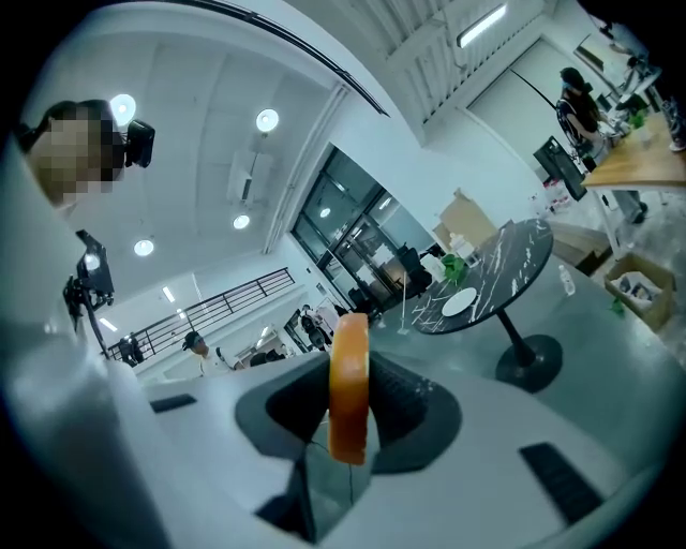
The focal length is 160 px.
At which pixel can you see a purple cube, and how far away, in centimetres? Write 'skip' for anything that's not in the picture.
skip

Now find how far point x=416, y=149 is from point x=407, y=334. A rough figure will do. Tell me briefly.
Straight line: 362 cm.

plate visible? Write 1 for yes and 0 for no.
1

